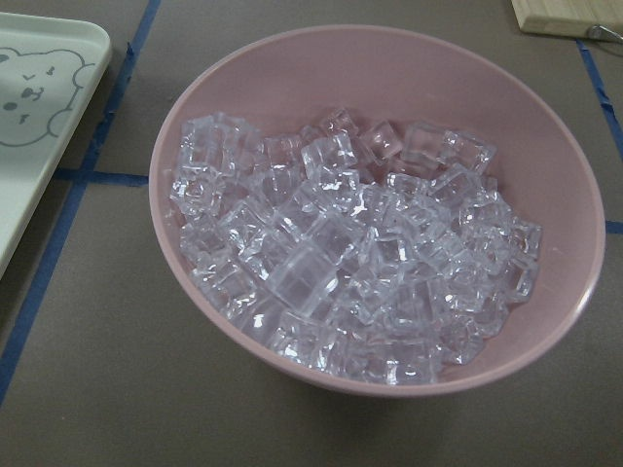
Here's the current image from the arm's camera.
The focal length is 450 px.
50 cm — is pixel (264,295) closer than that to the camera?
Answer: yes
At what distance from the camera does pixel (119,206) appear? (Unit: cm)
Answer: 29.8
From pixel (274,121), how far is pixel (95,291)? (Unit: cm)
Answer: 14.6
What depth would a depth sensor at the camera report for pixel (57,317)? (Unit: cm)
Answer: 25.7
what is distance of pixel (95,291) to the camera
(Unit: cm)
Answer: 26.7
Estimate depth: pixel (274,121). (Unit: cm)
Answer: 26.9
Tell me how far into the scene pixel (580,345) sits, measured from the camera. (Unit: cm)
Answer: 27.4
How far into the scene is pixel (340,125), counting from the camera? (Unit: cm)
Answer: 27.5
